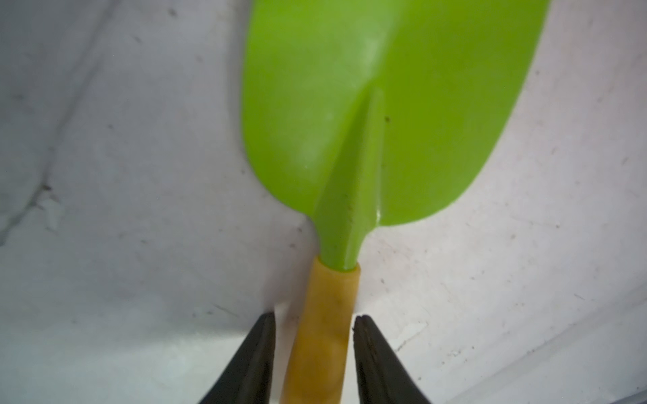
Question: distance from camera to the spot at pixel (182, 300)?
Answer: 8.4 centimeters

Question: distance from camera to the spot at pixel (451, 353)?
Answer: 12.4 centimeters

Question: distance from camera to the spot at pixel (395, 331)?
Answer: 11.0 centimeters

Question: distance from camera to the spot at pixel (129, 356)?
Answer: 9.0 centimeters

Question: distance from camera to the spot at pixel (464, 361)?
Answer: 13.0 centimeters

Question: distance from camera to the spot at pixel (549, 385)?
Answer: 15.9 centimeters

